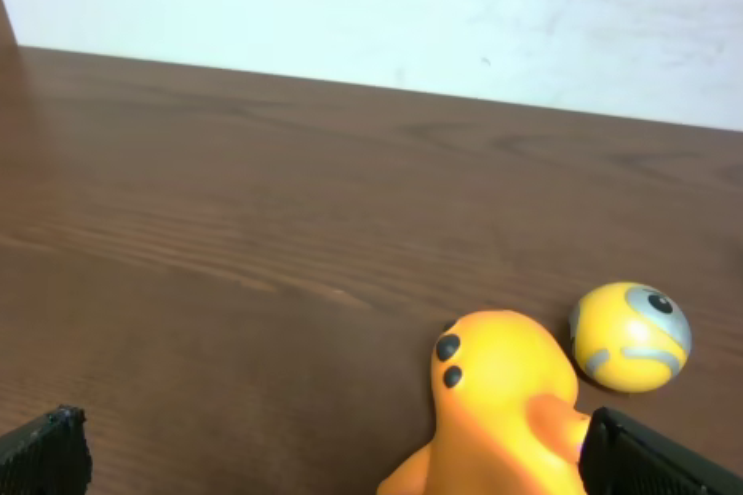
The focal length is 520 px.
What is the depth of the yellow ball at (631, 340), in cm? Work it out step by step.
Real size ≈ 5.6 cm
Edge pixels: (631, 283), (631, 392)
Apparent size = 392 − 283 = 109 px
Depth = focal length × real size ÷ apparent size = 520 × 5.6 ÷ 109 = 26.7 cm
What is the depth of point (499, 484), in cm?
18.5
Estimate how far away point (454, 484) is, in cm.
19.9
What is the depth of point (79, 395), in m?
0.272
